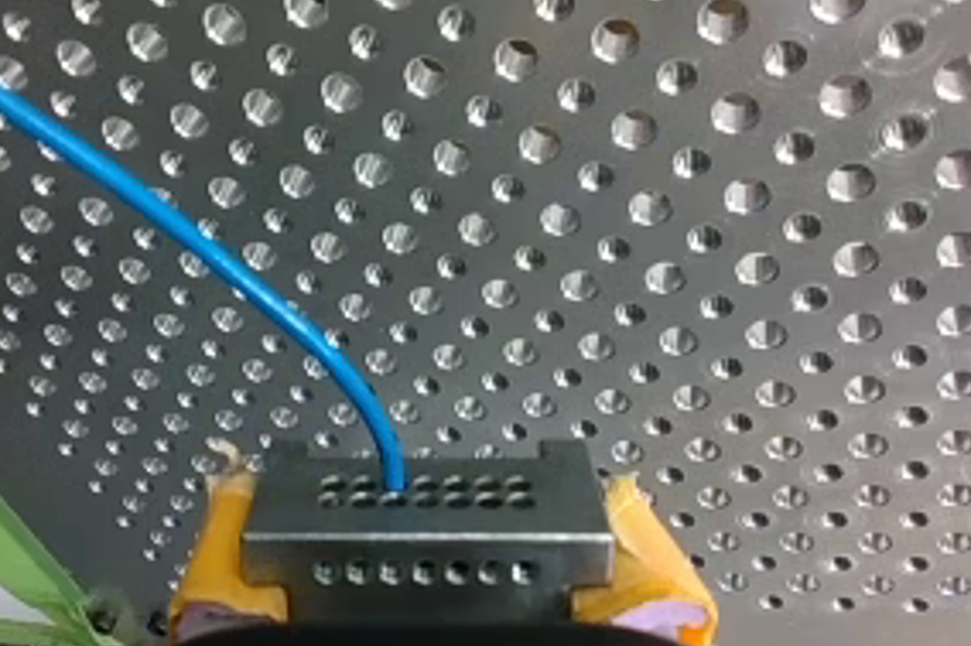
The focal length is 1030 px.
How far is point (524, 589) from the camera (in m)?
0.113
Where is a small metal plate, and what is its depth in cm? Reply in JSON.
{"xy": [470, 548], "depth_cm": 11.1}
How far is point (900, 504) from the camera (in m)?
0.273
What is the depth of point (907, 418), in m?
0.255
